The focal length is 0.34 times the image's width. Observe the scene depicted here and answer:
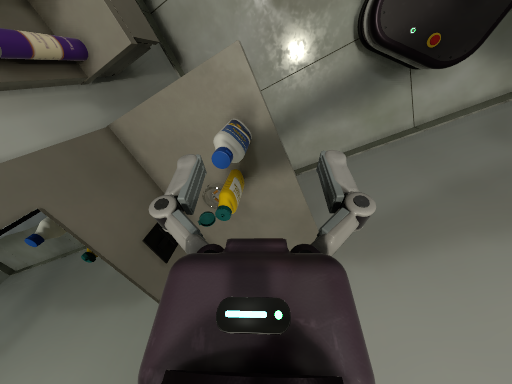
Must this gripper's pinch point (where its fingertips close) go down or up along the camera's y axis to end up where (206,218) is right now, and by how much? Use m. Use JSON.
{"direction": "down", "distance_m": 0.088}

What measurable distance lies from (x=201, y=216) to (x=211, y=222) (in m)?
0.04

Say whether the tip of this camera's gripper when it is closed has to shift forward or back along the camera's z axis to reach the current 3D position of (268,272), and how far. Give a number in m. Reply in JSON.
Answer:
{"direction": "back", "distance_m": 0.063}

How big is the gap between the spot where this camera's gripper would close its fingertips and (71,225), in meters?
0.55

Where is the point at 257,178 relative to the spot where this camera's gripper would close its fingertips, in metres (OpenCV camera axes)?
(0.003, -0.026, 0.526)

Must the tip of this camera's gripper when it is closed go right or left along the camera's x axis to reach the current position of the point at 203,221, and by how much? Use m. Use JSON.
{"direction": "left", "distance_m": 0.139}

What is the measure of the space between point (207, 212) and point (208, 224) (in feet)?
0.13

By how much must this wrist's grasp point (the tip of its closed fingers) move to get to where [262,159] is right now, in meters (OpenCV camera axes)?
(0.018, -0.084, 0.487)

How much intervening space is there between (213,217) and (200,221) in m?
0.03

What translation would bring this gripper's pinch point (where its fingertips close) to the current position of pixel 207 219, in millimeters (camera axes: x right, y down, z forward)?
(-129, 91, 381)

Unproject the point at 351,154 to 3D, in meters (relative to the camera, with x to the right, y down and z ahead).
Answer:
(0.634, -0.249, 1.274)

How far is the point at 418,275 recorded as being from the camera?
0.57 m

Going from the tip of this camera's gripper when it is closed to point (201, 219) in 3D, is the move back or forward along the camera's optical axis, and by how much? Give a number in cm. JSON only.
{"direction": "forward", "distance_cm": 37.4}

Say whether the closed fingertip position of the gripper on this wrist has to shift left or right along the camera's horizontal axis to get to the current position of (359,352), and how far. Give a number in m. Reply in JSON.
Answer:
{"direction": "right", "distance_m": 0.022}

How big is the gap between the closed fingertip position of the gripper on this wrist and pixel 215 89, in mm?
481

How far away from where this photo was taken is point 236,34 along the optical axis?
41.68 inches

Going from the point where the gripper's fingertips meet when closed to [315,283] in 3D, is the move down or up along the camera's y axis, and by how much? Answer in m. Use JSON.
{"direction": "down", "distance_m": 0.044}

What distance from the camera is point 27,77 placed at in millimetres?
437

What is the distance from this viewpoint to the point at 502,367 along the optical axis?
386mm

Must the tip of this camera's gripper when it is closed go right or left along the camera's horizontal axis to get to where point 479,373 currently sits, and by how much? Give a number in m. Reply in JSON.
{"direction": "right", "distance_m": 0.455}
